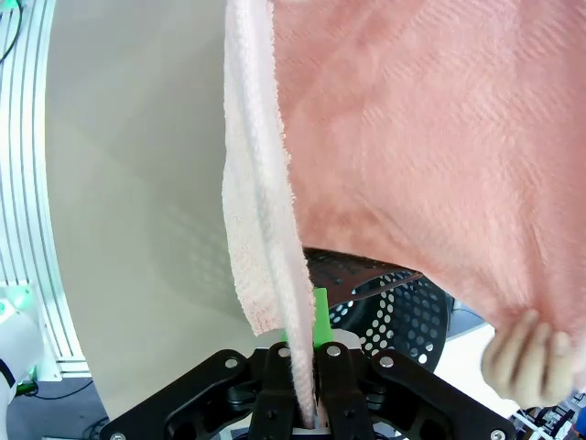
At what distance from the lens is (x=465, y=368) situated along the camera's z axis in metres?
0.804

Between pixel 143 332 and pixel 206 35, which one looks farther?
pixel 143 332

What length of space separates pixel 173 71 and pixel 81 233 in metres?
0.278

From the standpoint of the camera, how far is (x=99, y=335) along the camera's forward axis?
46.8cm

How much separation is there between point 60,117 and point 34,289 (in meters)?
0.384

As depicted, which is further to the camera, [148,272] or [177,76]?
[148,272]

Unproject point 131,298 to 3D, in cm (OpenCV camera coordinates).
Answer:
(-26.0, 11.4, 47.7)

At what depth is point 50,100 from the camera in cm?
37.5

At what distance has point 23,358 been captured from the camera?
0.488 meters

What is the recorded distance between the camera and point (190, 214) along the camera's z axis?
484 millimetres

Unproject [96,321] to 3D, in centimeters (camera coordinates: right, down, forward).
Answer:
(-32.5, 15.5, 46.2)

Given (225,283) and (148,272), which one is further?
(225,283)

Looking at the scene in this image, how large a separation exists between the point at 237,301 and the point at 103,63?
43.5cm

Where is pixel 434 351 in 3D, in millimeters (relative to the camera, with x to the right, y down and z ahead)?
(219, 196, 465)

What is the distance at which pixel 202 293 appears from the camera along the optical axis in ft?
1.689

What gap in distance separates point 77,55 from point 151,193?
0.252 metres

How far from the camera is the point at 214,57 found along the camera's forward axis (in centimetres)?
44.6

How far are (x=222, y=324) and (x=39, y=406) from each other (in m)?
1.743

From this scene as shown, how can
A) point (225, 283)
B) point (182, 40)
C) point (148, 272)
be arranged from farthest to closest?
point (225, 283)
point (148, 272)
point (182, 40)

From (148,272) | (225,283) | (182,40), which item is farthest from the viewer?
(225,283)

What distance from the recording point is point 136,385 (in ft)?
1.660

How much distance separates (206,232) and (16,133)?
1.500 feet

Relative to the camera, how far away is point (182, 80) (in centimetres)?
43.9
